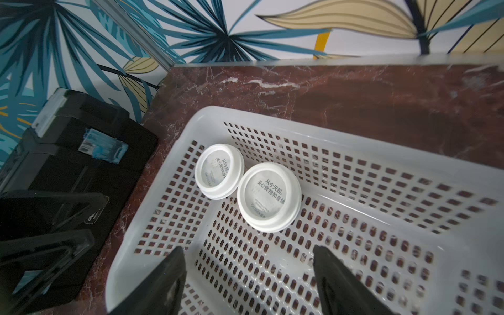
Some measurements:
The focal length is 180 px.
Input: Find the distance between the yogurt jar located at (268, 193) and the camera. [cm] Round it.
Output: Around 20 cm.
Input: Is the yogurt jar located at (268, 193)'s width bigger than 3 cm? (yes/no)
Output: Yes.
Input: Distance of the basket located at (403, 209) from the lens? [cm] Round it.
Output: Around 17 cm.
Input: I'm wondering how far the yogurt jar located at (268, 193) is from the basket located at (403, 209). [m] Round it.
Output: Around 0.13 m.
